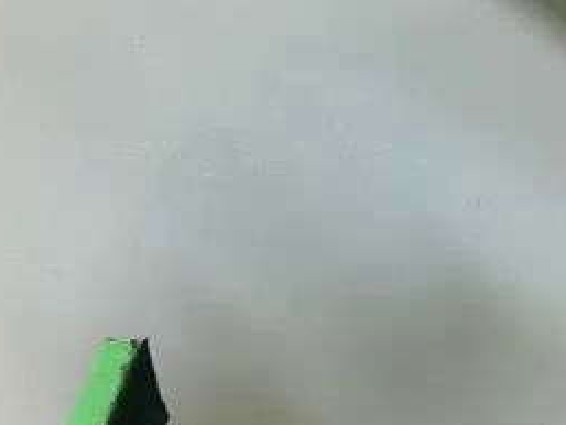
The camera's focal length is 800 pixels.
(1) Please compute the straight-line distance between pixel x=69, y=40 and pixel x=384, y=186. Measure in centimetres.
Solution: 10.9 centimetres
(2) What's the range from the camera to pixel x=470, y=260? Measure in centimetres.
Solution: 24.4 centimetres
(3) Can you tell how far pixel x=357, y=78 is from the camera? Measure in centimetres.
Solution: 24.3 centimetres
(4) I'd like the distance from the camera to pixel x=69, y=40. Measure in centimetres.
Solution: 24.2 centimetres
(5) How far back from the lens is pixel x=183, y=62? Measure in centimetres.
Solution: 24.2 centimetres
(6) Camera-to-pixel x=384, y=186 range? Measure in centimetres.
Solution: 24.3 centimetres
